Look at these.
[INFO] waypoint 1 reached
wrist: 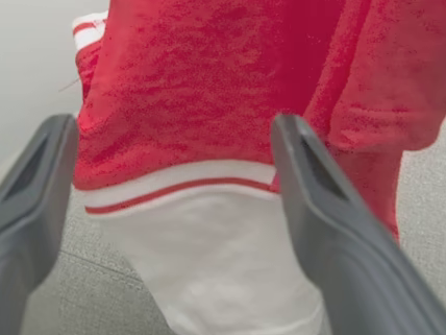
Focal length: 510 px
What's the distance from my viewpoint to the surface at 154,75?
About 20.2 cm.
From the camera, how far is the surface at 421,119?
Somewhere near 18.6 cm.
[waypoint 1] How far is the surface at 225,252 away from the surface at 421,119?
~11.2 cm
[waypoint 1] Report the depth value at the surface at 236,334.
I'd say 27.3 cm.
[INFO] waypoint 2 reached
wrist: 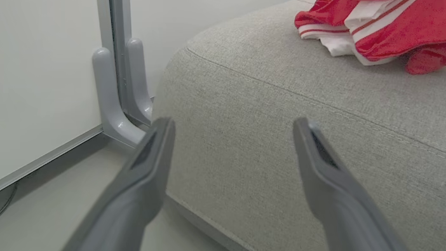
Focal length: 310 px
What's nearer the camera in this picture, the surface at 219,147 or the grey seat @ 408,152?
I'd say the grey seat @ 408,152.
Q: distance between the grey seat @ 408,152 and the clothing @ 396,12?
13.5 cm
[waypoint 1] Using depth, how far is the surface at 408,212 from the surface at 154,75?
I'd say 28.4 cm.
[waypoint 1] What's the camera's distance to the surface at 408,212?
That's 41.7 cm.
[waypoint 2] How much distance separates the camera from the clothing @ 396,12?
28.0 cm from the camera.
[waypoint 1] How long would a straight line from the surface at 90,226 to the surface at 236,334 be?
~18.7 cm
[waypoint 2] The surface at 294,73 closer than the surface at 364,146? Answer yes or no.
no
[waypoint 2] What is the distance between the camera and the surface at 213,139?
About 36.8 cm.
